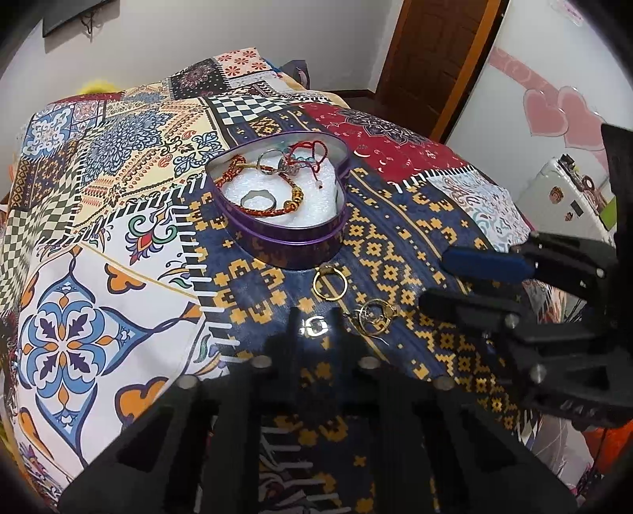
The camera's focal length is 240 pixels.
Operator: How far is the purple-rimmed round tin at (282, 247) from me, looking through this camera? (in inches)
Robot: That's 4.9 in.
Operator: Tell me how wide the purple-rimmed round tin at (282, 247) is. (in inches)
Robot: My estimate is 2.7 in.
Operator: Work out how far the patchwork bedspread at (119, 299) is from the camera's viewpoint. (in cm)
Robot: 11.2 cm, roughly.
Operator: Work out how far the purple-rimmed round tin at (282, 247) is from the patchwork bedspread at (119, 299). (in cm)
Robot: My estimate is 10.9 cm.
